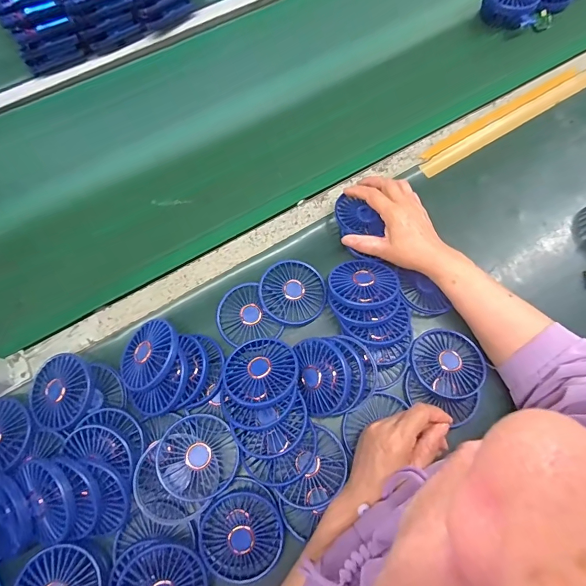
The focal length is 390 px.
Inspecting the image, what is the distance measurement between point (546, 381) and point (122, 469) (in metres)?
0.464

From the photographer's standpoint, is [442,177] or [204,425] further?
[442,177]

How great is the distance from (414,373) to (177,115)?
586 mm

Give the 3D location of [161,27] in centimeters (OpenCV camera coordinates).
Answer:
(-22.7, -46.0, 66.8)

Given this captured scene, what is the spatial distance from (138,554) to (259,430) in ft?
0.566

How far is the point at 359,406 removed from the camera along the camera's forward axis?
46.6 cm

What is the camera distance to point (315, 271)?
513 millimetres

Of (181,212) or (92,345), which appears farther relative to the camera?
(181,212)

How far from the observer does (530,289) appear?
0.514 meters

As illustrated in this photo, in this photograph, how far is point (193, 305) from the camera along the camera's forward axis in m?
0.512

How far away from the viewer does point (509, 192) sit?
1.818 ft

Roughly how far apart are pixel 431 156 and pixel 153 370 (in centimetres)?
48.6

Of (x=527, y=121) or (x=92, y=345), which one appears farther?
(x=527, y=121)

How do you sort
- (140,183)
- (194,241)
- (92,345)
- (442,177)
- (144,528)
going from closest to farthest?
(144,528) < (92,345) < (442,177) < (140,183) < (194,241)

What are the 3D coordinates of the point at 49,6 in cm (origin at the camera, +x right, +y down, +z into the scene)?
(-39.4, -46.5, 62.4)

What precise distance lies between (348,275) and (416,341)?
0.118 metres

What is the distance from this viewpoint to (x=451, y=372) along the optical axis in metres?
0.461

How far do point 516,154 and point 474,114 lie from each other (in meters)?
0.088

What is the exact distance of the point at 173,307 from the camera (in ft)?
1.670

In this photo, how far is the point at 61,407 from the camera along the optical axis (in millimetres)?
449

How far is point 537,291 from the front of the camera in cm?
51.3

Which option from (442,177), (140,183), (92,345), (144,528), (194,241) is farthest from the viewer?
(194,241)

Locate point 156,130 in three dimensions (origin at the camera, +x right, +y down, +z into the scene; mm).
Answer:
(-237, -283, 670)
